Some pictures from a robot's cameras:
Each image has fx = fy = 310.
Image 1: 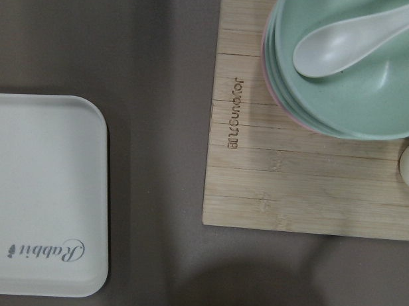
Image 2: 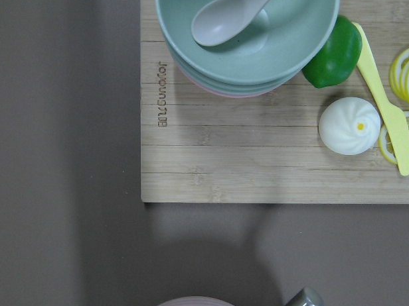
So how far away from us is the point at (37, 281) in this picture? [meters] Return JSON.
{"answer_m": 0.361}
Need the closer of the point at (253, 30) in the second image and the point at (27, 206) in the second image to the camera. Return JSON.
{"answer": "point at (253, 30) in the second image"}
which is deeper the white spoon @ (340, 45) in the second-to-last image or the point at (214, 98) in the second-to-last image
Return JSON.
{"answer": "point at (214, 98) in the second-to-last image"}
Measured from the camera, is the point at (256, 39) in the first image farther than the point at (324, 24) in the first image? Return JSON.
{"answer": true}
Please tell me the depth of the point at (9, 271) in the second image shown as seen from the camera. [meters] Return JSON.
{"answer_m": 0.360}
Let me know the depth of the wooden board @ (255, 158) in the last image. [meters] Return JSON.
{"answer_m": 0.336}
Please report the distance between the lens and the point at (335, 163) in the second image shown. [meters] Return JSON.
{"answer_m": 0.337}
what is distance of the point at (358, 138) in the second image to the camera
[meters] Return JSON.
{"answer_m": 0.302}
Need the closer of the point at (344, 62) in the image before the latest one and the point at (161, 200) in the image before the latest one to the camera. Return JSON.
{"answer": "point at (344, 62) in the image before the latest one"}
